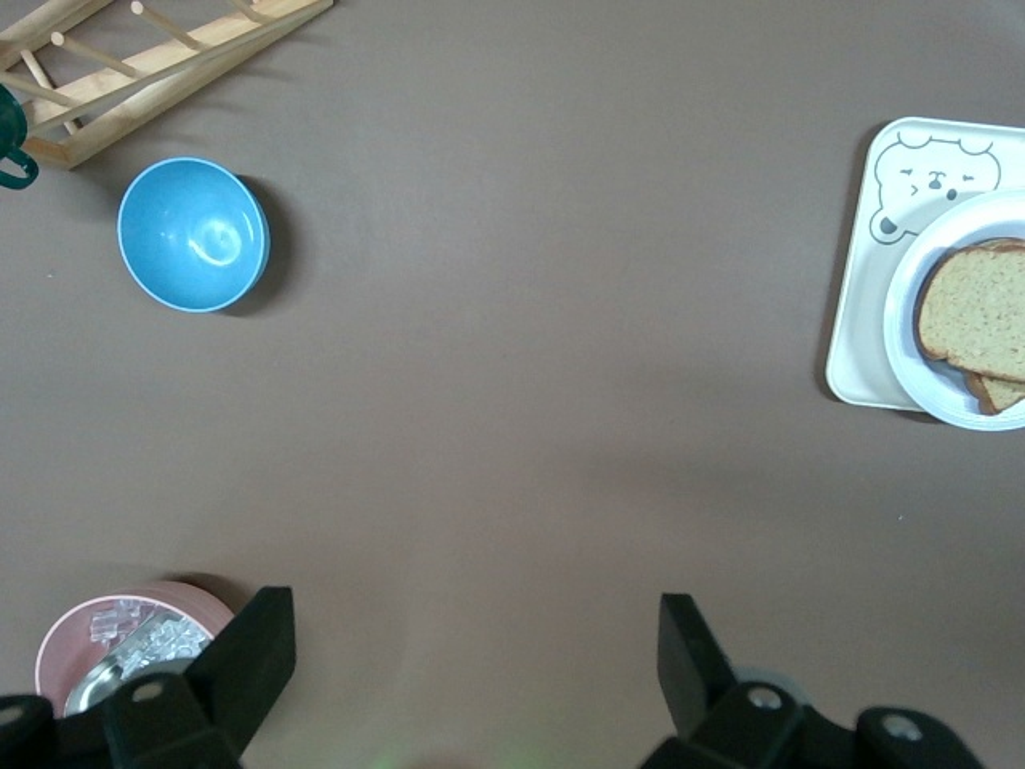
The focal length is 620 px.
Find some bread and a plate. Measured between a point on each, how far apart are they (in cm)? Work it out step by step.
Bread: at (969, 319), depth ~ 54.1 cm
Plate: at (995, 215), depth ~ 56.4 cm
Gap across the image ~ 10.6 cm
Depth gap = 56.4 - 54.1 = 2.3 cm
Distance = sqrt(gap across the image**2 + depth gap**2) = sqrt(10.6**2 + 2.3**2) = 10.8 cm
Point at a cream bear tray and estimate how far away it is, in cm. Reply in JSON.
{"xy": [926, 164], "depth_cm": 57.3}
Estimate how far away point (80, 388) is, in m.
0.635
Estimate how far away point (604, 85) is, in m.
0.569
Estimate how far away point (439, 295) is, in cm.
60.8
